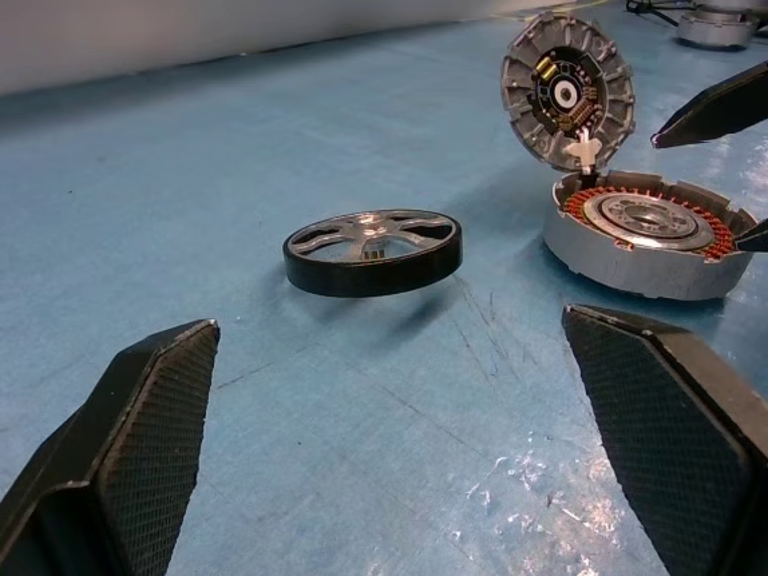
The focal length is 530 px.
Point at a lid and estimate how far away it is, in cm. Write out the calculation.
Pixel: (567, 91)
Edges: (513, 43), (621, 143)
Apparent size = sqrt((621 - 513)**2 + (143 - 43)**2) = 147 px
True size ~ 8.3 cm
Depth = focal length * true size / apparent size = 530 * 8.3 / 147 = 29.9 cm
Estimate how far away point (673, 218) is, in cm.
26.4
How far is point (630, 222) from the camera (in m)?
0.260
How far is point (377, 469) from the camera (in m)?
0.176
